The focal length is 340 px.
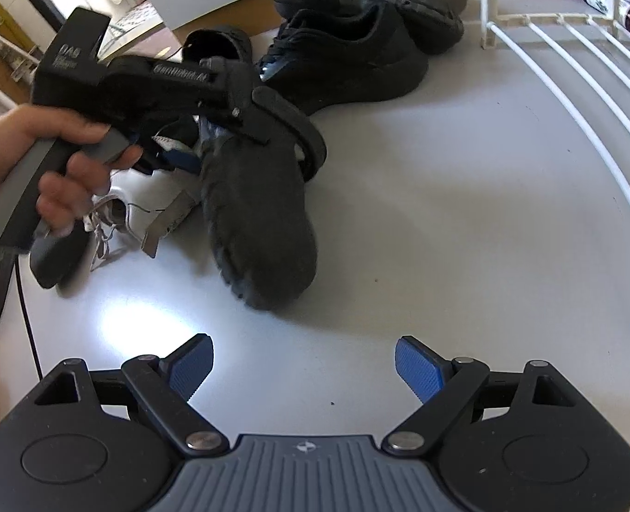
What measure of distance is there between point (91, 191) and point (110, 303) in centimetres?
23.3

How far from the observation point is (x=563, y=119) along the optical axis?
279 mm

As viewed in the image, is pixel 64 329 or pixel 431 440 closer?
pixel 431 440

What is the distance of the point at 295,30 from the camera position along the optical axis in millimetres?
295

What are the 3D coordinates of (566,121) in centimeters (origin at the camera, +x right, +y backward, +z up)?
(27.3, -27.7, 14.6)

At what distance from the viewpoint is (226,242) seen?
9.12 inches

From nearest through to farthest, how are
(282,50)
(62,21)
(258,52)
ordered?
(282,50) → (258,52) → (62,21)

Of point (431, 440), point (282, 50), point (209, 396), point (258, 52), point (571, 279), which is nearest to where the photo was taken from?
point (431, 440)

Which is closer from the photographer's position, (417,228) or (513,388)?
(513,388)

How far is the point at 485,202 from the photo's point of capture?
271 millimetres

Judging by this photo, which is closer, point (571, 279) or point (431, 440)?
point (431, 440)

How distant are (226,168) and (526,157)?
271 mm

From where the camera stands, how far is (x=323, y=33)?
28.7cm

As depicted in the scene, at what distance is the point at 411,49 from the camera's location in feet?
1.071

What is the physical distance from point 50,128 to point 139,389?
0.194 metres

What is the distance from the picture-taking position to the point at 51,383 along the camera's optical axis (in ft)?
0.210

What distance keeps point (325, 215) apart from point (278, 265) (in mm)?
105

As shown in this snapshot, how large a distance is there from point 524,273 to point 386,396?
142mm

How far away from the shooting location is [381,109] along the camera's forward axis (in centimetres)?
36.1

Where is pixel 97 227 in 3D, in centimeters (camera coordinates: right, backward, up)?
(-27.8, -37.7, 3.7)

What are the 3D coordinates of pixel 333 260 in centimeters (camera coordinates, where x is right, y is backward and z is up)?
(1.6, -29.5, -0.4)

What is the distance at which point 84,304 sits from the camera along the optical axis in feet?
1.288

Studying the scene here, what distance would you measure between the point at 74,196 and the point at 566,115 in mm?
458
